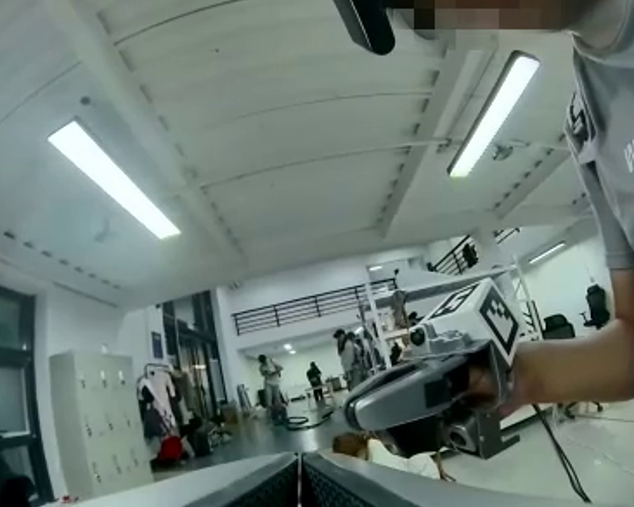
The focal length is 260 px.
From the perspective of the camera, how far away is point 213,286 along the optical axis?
324.7 cm

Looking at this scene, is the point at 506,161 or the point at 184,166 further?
the point at 506,161

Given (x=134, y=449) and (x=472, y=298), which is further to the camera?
(x=134, y=449)

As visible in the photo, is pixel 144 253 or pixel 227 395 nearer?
pixel 144 253

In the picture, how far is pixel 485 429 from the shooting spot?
6.83 inches

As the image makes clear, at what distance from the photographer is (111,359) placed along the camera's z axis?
212.9 centimetres

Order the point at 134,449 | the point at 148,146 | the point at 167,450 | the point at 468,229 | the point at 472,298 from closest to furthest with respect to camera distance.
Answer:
1. the point at 472,298
2. the point at 148,146
3. the point at 134,449
4. the point at 167,450
5. the point at 468,229

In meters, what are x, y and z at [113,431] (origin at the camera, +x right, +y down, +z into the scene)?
(-1.986, 1.592, 1.707)

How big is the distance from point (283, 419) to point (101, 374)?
9.545 ft

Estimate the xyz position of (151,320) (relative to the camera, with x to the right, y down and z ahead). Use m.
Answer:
(-2.579, 0.934, 3.557)

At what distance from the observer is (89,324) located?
2.43m

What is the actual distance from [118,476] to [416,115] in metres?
4.14

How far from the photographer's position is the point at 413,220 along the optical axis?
365.9 cm

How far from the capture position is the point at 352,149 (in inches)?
89.01

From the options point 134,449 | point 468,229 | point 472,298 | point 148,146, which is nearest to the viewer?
point 472,298

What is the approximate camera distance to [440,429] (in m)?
0.19

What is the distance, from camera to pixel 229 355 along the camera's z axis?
3.82 meters

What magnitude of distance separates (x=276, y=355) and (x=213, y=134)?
3.55 metres

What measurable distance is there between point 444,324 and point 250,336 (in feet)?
13.59

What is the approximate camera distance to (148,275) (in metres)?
3.15

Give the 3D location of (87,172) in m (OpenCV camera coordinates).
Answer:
(-1.260, -0.546, 1.230)

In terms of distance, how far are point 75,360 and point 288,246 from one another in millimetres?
2706

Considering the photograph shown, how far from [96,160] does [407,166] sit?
248.2cm
